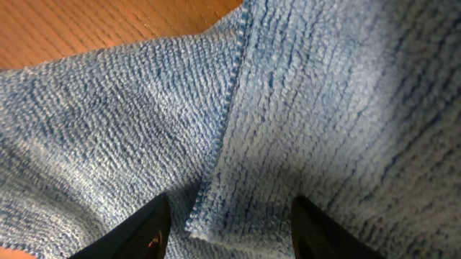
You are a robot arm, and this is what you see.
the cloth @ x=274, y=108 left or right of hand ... right
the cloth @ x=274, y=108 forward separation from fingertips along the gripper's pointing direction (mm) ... 8
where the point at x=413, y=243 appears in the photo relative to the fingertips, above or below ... below
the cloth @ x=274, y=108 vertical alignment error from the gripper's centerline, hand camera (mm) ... up: 43
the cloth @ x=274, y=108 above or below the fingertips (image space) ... above
